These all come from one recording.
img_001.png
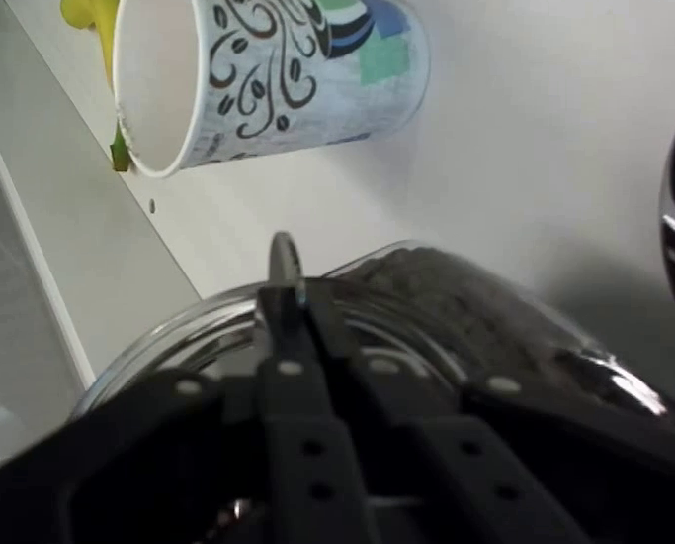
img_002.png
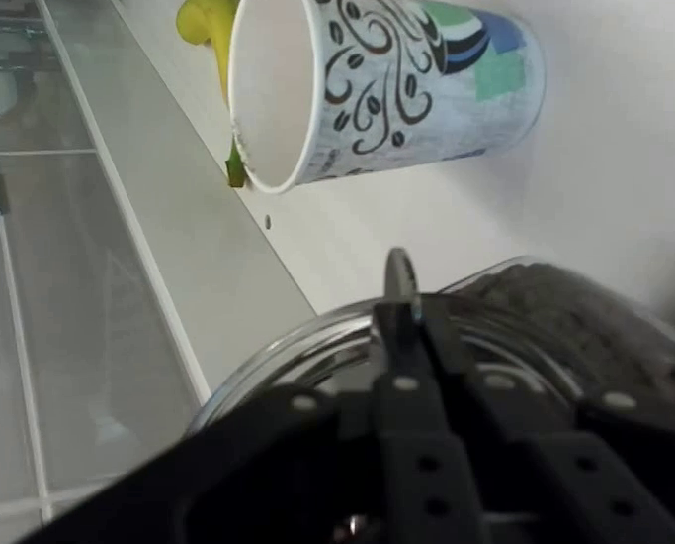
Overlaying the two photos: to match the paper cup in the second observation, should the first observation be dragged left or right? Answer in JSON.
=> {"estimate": "right"}
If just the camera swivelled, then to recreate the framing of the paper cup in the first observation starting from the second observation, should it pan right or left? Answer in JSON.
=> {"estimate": "right"}
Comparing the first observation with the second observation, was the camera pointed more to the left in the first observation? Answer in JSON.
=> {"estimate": "no"}
